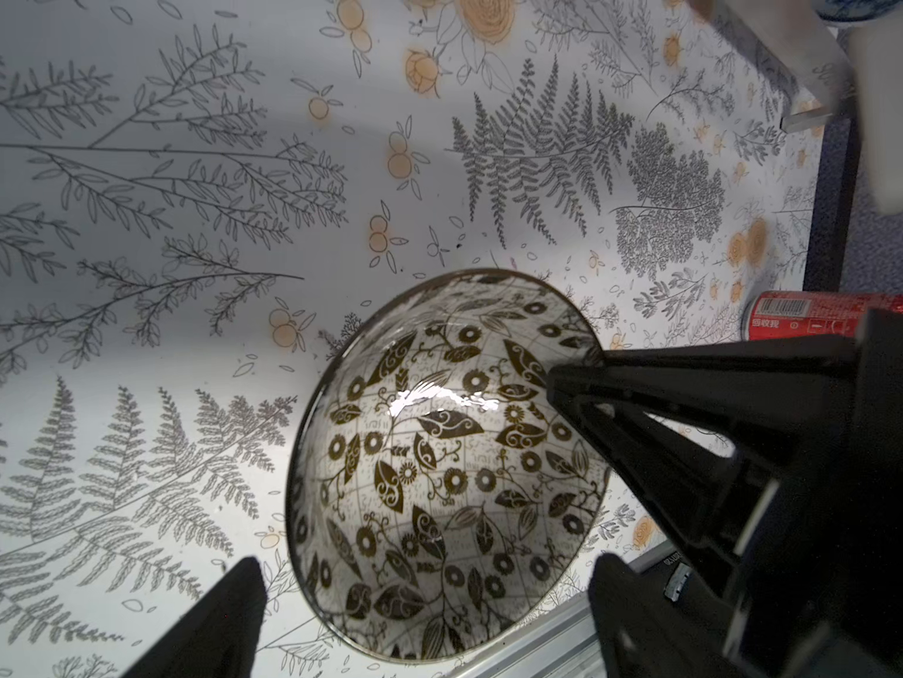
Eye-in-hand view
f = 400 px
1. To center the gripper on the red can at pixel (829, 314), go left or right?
right
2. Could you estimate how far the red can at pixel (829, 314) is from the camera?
34.4 centimetres
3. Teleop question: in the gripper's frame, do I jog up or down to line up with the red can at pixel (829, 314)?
down
